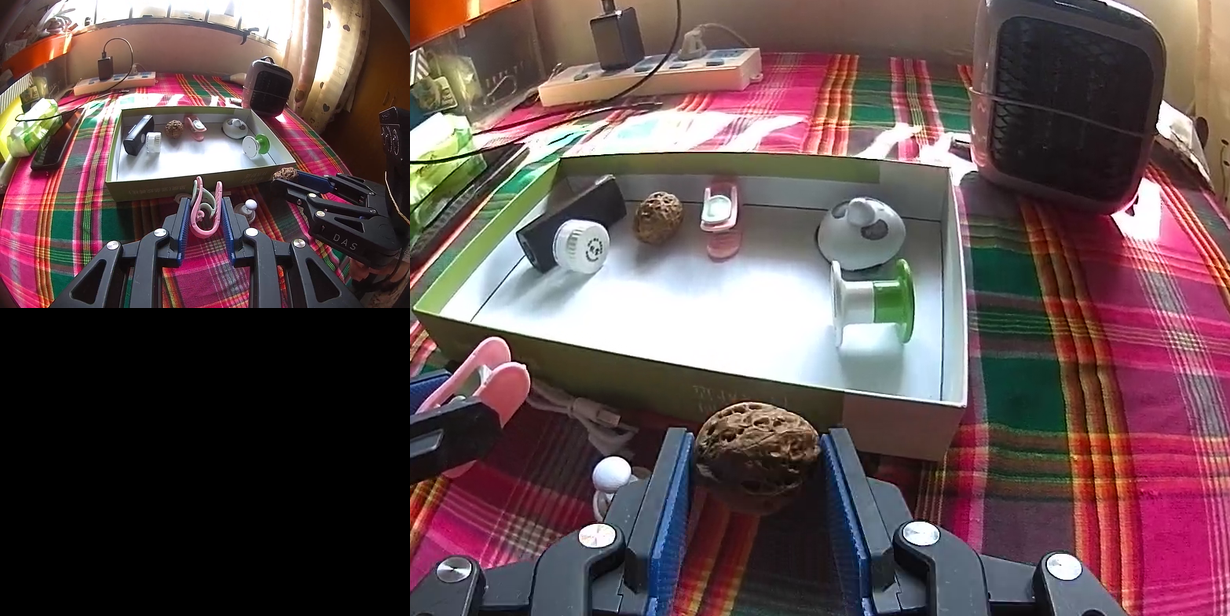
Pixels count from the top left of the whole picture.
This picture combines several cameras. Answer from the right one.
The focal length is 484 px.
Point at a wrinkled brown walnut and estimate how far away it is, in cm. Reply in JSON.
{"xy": [758, 456], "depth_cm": 10.4}
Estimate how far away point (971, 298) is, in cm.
20.9
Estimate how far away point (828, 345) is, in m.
0.198
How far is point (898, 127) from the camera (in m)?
0.343
